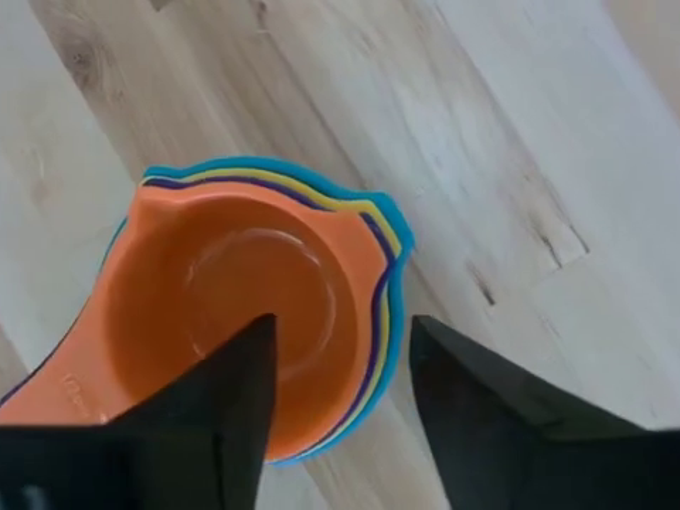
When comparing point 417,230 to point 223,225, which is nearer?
point 223,225

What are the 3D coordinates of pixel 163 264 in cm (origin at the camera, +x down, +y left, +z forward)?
(0.3, 4.9, 12.3)

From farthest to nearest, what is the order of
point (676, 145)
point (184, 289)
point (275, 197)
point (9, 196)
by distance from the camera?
point (9, 196) → point (676, 145) → point (184, 289) → point (275, 197)

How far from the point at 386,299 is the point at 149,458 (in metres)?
0.076

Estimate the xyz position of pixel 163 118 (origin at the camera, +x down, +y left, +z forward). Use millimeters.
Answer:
(-54, 69, 175)

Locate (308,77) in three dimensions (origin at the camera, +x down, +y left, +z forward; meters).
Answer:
(-0.066, 0.012, 0.169)

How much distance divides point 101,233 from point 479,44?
0.160m

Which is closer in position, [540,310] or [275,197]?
[275,197]

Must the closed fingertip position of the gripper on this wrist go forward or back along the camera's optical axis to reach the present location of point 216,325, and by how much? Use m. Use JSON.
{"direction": "forward", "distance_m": 0.026}

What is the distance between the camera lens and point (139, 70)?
0.175 meters

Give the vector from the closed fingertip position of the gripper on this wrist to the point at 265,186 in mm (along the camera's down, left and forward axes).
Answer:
(-36, 20, 2)

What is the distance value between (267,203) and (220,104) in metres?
0.081

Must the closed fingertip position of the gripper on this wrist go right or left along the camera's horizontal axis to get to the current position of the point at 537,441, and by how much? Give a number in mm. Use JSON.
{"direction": "right", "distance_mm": 24}

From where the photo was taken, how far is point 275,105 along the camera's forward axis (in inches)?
6.73

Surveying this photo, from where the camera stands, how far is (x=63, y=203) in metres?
0.181

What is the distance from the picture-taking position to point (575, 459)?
0.053 m

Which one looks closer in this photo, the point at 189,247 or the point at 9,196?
the point at 189,247

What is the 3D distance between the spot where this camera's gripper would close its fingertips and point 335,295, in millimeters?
18

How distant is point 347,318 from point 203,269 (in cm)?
4.6

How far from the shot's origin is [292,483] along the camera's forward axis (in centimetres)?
17.8

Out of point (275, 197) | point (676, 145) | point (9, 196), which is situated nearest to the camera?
point (275, 197)

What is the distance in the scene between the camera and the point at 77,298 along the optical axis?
0.598 ft

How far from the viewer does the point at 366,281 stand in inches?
4.20

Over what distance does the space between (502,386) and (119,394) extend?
0.303 feet

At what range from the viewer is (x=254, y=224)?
0.127 m

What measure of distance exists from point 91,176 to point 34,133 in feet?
0.104

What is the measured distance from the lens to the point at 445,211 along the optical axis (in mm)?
168
